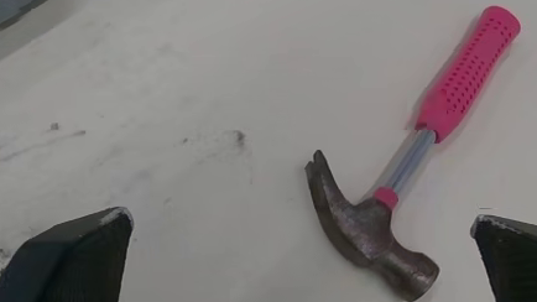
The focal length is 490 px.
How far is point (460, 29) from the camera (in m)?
0.270
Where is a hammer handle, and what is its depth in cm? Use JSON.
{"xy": [459, 84], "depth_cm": 23.9}
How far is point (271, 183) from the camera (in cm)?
21.4
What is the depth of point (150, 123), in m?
0.214
